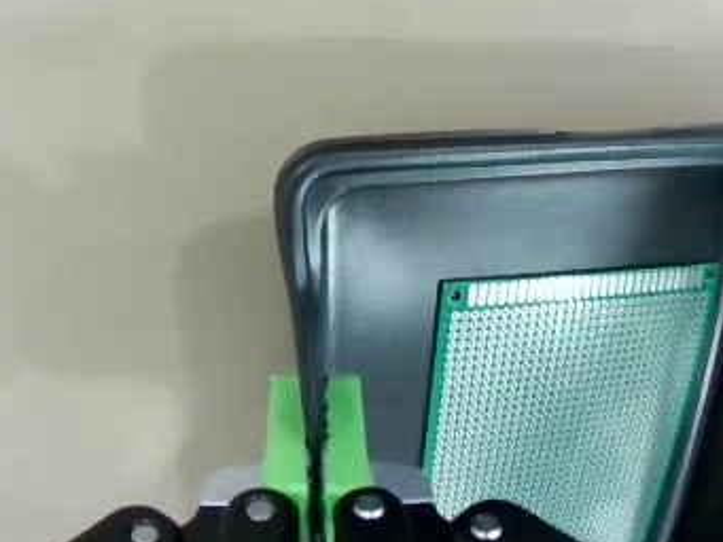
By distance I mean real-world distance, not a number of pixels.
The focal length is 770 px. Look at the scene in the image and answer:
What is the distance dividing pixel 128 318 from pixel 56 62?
57mm

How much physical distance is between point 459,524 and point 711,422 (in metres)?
0.12

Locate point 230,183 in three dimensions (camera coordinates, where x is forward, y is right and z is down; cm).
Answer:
(15.5, -2.7, -1.8)

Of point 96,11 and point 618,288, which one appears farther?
point 618,288

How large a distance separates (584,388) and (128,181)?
0.379ft

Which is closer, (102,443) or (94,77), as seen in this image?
(94,77)

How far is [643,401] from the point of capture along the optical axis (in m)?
0.18

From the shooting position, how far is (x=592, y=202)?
16.0 cm

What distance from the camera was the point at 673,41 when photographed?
6.52 inches

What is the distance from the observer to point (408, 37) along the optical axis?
152mm

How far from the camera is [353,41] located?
0.15 metres

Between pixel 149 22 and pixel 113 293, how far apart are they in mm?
58

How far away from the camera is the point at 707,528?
0.629 feet

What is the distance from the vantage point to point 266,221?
0.16 meters

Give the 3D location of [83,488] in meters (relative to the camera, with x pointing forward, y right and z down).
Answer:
(0.176, -0.068, 0.055)

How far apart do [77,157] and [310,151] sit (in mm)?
56

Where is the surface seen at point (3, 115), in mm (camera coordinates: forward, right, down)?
(139, -72, -30)

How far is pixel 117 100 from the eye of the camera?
14.4 centimetres

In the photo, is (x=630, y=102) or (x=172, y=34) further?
(x=630, y=102)

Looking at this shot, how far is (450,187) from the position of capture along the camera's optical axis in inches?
6.05

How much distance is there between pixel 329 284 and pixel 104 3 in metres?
0.07
